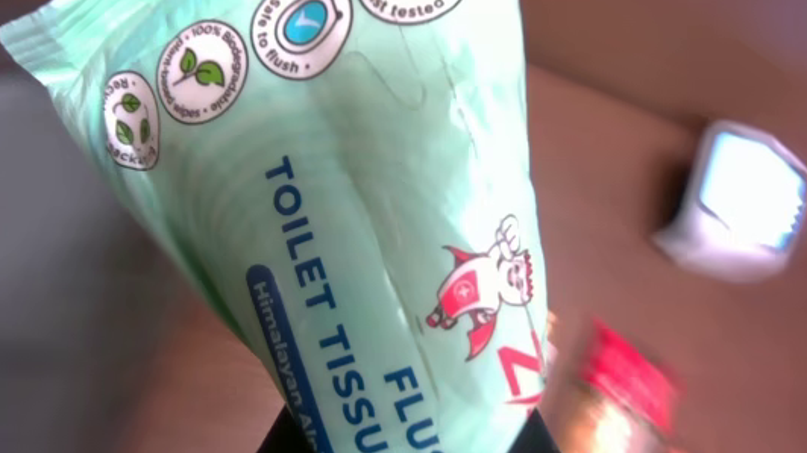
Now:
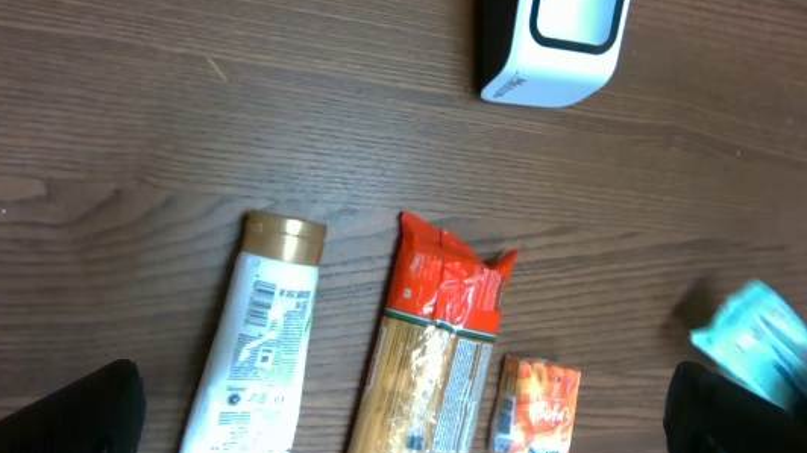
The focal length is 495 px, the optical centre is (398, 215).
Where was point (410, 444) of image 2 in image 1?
out of view
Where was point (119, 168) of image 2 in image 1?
hidden
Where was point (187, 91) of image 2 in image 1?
hidden
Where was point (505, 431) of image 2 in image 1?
out of view
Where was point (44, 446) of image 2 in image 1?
on the gripper
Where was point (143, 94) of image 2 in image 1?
hidden
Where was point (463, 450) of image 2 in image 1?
out of view
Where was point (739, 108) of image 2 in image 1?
out of view
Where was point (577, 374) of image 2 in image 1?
out of view
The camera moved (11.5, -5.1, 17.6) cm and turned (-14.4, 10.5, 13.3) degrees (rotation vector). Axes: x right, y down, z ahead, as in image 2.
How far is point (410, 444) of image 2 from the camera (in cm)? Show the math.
Match in image 1: out of view, so can't triangulate
Depth ≈ 31.5 cm
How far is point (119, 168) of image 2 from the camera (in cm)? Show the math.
Match in image 1: hidden, so can't triangulate
Depth ≈ 29.9 cm
